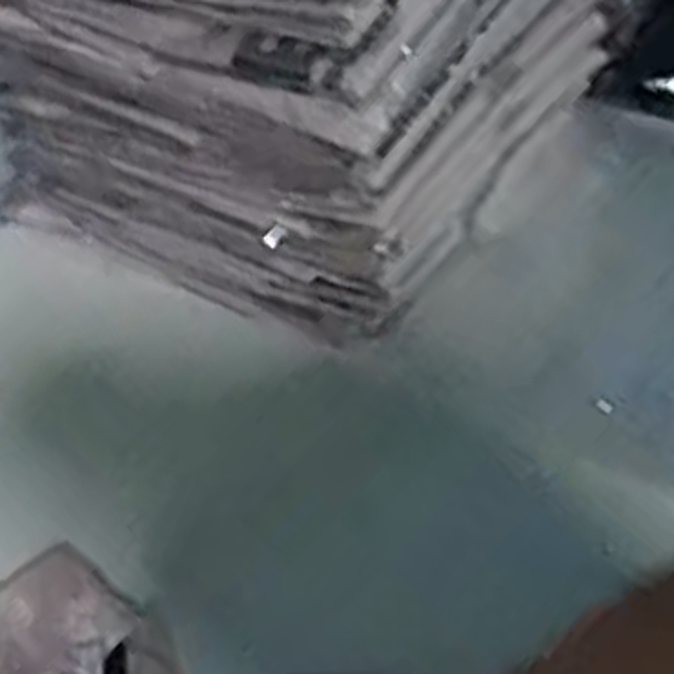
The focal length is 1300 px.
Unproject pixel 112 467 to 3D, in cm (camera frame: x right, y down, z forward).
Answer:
(-10.8, 6.2, 62.2)

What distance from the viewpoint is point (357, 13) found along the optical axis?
0.541 meters

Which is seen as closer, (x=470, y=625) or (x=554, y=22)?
(x=470, y=625)

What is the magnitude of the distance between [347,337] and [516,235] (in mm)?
128

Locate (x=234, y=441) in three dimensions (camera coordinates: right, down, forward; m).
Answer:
(-0.049, 0.049, 0.620)

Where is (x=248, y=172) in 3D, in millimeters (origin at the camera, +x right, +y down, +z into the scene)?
(-43, -81, 636)

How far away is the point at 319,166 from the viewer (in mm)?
613

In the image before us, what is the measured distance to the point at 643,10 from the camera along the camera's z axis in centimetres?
96.7

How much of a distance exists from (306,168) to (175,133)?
0.238 ft

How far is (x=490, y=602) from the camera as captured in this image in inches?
22.28

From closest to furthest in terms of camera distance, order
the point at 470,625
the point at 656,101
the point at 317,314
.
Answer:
the point at 470,625 < the point at 317,314 < the point at 656,101

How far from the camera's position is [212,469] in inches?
24.24

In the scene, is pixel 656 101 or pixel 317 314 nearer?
pixel 317 314

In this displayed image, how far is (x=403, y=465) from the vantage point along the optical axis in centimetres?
61.2

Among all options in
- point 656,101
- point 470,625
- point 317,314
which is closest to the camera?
point 470,625

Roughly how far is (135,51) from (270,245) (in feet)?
0.422

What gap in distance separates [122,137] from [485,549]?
0.925ft

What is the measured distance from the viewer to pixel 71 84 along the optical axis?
0.663 m

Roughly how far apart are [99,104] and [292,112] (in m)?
0.139

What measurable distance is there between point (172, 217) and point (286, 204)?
0.290ft

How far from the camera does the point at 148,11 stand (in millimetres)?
602

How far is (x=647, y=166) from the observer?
30.69 inches
